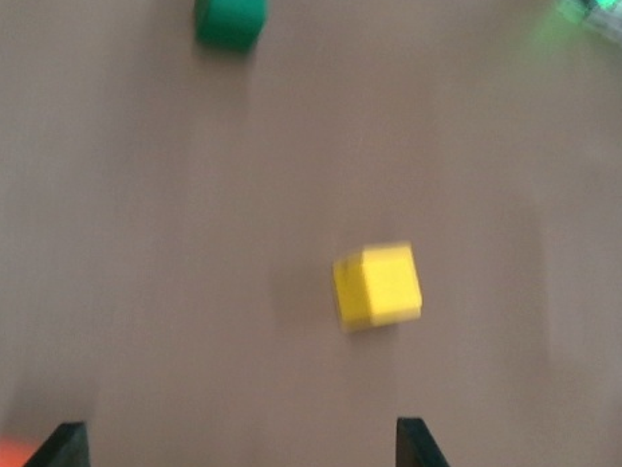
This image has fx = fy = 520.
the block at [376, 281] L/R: Right
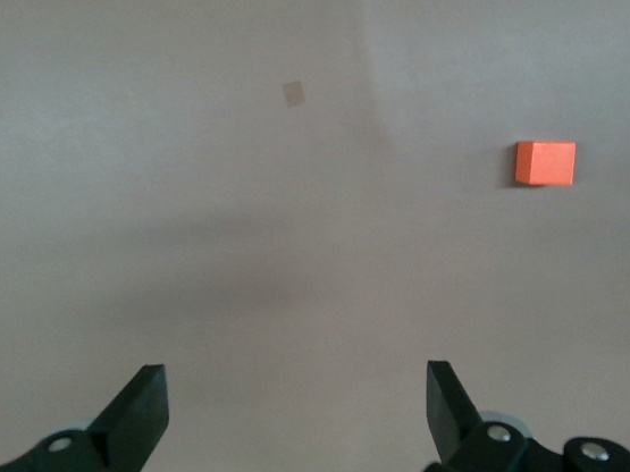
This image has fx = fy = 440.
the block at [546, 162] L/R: Right
